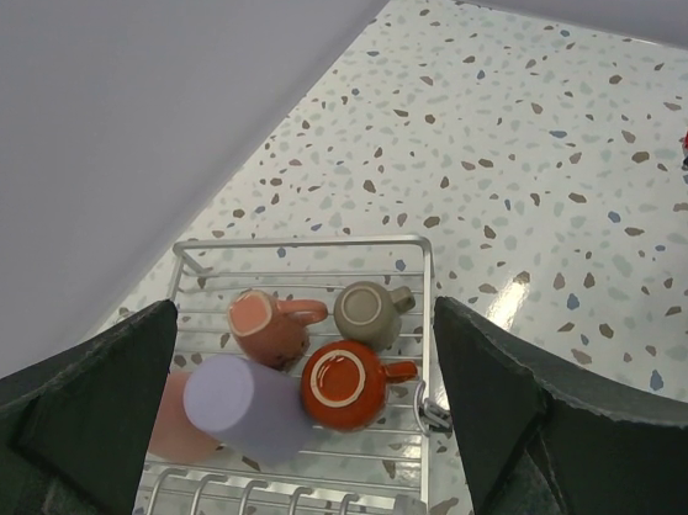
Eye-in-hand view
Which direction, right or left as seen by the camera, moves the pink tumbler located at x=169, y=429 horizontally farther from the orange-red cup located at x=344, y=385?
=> Left.
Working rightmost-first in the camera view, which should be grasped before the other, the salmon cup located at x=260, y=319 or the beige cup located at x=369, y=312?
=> The beige cup.
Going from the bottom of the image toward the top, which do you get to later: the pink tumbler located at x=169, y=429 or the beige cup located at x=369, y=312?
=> The beige cup.
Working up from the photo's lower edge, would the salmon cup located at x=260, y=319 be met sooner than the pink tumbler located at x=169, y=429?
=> No.
